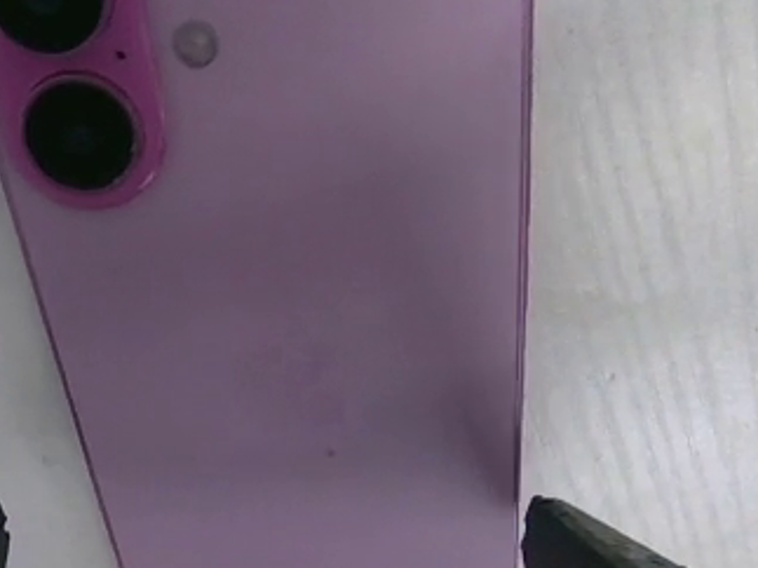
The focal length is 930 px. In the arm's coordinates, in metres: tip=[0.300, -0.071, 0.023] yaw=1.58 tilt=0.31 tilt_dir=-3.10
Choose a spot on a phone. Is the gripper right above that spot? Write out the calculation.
Phone: pixel (245, 45)
Spot straight below the gripper: (262, 485)
Offset right in the picture ≈ -0.001 m
Offset up in the picture ≈ 0.071 m
Picture right, in the arm's axes = (cos(yaw), sin(yaw)) = (cos(1.58), sin(1.58)) = (-0.009, 1.000)
Picture up, in the arm's axes = (-sin(yaw), cos(yaw)) = (-1.000, -0.009)
Move = offset right × picture right + offset up × picture up = -0.001 × (-0.009, 1.000) + 0.071 × (-1.000, -0.009) = (-0.071, -0.002) m
Goal = tip + move = (0.300, -0.071) + (-0.071, -0.002) = (0.229, -0.073) m
Length of the move = √((-0.071)² + (-0.002)²) = 0.071 m
Lined up (within 0.02 m)? 0.071 ≥ 0.02, so no
